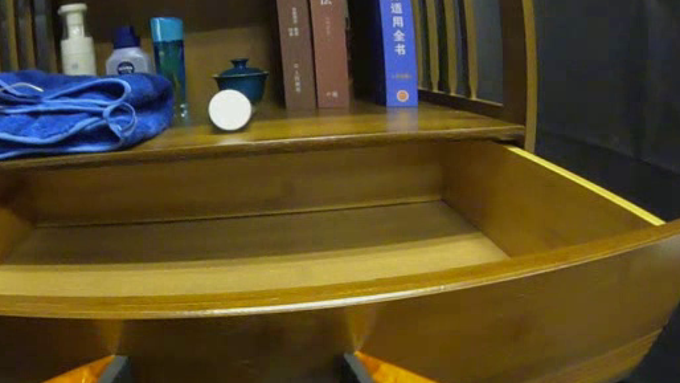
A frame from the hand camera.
Question: By what amount is the lidded cup @ (241, 80) deeper than pixel (355, 329)?
A) 32.7in B) 14.9in C) 22.1in D) 10.1in
Answer: B) 14.9in

Question: Camera-wise, pixel (369, 350) or the folded blue towel @ (62, 111), which is closer?
A) the folded blue towel @ (62, 111) B) pixel (369, 350)
Answer: B) pixel (369, 350)

Question: Which object, pixel (492, 180) or pixel (311, 66), has more distance to the camera?
A) pixel (492, 180) B) pixel (311, 66)
Answer: B) pixel (311, 66)

Question: what is distance of pixel (298, 149) to the camera
A) 12.8in B) 23.2in
Answer: A) 12.8in

Question: Is it the case that pixel (379, 247) lies farther from the camera than pixel (377, 309)?
A) Yes B) No
Answer: A) Yes

Question: how far the folded blue towel @ (62, 111) from the lidded cup @ (241, 80)
A) 2.6in B) 10.2in C) 5.2in D) 1.3in
Answer: B) 10.2in

Question: Measure how far pixel (492, 180) and pixel (379, 247) are from each other.
A) 5.1in B) 7.8in
Answer: A) 5.1in

